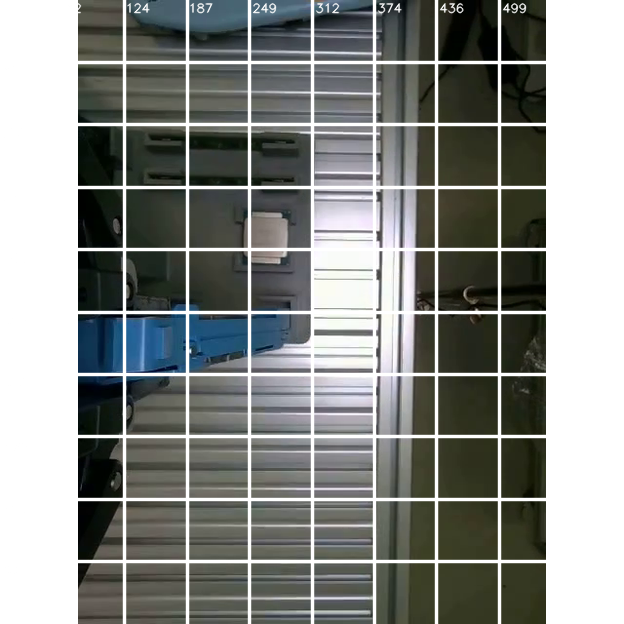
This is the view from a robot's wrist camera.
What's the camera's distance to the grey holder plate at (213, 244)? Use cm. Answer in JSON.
{"value_cm": 37.2}
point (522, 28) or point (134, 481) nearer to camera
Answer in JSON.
{"value": "point (134, 481)"}
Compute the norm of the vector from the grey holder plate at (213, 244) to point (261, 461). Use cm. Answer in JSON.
{"value_cm": 22.5}
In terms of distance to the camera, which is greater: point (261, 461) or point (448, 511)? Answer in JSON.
{"value": "point (448, 511)"}
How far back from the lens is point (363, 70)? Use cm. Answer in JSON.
{"value_cm": 38.1}
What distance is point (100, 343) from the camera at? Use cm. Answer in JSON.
{"value_cm": 10.0}
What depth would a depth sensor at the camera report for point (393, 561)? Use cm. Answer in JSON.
{"value_cm": 40.7}
